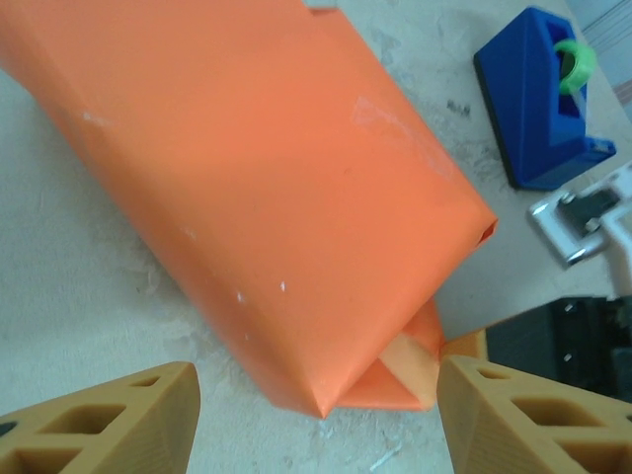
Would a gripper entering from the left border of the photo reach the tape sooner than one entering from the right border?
no
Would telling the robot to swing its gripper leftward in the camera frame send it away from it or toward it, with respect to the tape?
away from it
